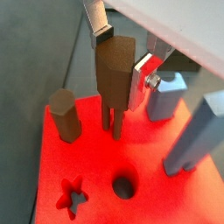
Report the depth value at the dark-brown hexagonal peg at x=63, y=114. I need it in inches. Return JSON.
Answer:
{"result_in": 6.2}
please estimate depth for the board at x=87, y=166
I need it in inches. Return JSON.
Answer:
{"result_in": 7.1}
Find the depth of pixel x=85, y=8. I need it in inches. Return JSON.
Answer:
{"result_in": 4.6}
